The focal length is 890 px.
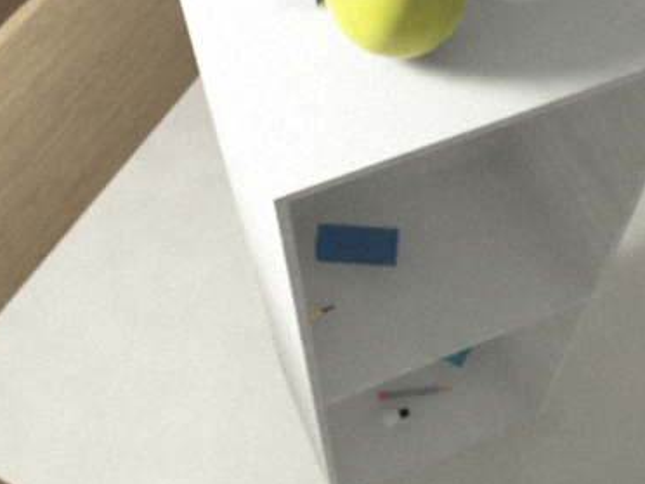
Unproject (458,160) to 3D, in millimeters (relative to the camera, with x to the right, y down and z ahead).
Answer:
(129, -77, 832)

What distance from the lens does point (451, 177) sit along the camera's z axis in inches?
32.60

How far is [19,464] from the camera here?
3.432 feet

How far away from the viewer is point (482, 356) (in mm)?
1065

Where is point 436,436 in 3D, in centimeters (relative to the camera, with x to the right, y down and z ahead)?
(13.1, 22.5, 102.0)

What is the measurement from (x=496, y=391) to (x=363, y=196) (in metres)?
0.353

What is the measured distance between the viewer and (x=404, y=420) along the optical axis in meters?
1.032

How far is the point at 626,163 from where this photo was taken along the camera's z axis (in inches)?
24.18

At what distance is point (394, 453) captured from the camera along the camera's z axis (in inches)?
39.88

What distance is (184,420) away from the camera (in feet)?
3.473

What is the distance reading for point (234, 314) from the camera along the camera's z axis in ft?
3.687

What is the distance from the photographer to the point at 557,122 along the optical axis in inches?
27.57

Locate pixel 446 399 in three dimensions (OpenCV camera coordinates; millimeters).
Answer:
(146, 186, 1041)
